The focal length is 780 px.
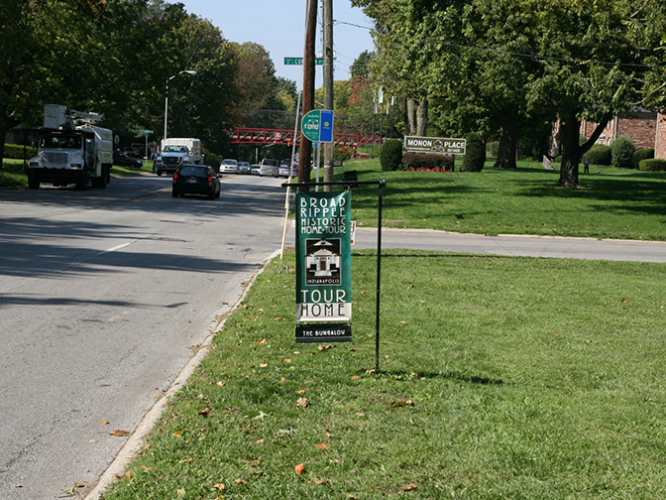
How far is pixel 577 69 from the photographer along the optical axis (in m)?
29.1

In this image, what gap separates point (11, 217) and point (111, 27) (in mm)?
20231

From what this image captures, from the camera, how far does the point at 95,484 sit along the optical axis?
473 centimetres

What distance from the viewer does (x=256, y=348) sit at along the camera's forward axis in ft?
26.2

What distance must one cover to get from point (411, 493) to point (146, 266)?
10444 mm

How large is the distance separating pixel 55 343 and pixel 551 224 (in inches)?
824

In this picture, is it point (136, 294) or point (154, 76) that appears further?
point (154, 76)

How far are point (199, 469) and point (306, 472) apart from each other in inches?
25.7

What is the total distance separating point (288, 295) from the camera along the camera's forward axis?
440 inches

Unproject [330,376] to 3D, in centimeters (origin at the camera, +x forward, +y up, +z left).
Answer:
(695, -113, 2)

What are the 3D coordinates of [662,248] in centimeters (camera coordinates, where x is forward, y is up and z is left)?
(2198, 4, -926)

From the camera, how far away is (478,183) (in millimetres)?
38216

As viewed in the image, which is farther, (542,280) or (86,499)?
(542,280)

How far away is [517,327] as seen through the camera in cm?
936

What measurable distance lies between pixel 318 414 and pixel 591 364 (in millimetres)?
3164

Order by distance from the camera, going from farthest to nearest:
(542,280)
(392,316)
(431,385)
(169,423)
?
(542,280)
(392,316)
(431,385)
(169,423)

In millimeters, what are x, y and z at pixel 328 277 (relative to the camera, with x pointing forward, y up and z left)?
(6747, -236, 39)

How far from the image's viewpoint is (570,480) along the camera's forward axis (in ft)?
15.3

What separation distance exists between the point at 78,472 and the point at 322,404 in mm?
1953

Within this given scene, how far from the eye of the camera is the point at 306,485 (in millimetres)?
4542

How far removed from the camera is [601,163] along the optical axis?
74.0 meters

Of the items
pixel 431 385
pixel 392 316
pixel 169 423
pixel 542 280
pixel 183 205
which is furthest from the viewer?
pixel 183 205
